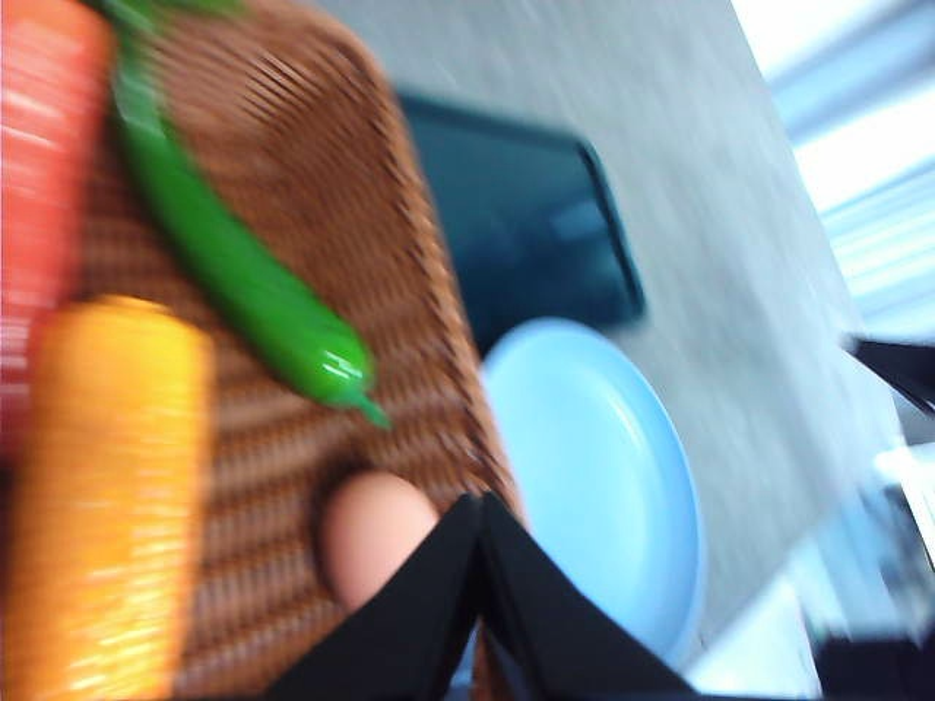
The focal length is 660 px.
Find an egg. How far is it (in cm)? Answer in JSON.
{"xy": [377, 517], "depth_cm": 24.7}
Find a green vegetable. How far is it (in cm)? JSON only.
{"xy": [297, 335], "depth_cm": 24.8}
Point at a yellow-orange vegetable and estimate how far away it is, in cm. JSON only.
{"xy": [108, 478], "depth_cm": 17.7}
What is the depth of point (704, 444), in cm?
52.3
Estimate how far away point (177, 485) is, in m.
0.19
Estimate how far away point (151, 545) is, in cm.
17.9
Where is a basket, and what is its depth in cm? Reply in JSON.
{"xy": [284, 108], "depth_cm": 30.1}
